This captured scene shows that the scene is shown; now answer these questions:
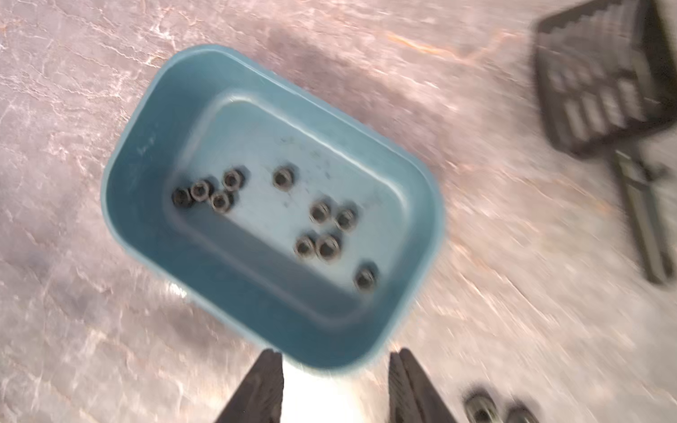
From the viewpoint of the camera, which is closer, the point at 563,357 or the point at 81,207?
the point at 563,357

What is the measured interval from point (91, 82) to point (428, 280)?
375mm

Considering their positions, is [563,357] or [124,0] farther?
[124,0]

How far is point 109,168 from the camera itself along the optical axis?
21.9cm

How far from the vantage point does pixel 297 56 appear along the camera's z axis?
0.280 m

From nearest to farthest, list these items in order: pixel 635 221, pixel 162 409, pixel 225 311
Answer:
pixel 225 311, pixel 635 221, pixel 162 409

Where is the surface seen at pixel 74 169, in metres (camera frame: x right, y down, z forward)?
(-0.266, -0.040, 0.294)

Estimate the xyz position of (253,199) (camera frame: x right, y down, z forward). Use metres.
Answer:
(-0.080, -0.011, 0.280)

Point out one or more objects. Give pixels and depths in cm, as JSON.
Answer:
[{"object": "black slotted scoop", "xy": [608, 75], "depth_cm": 23.5}]

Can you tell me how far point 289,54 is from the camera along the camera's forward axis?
0.280 metres

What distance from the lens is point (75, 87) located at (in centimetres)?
29.4

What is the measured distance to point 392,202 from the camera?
27.2 cm

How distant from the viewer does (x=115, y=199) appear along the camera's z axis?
22.3 cm

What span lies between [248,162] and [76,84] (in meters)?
0.198

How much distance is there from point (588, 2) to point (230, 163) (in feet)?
1.134

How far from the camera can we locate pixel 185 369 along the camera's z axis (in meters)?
0.286

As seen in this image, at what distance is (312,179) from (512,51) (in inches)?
8.18

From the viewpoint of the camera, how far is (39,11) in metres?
0.298
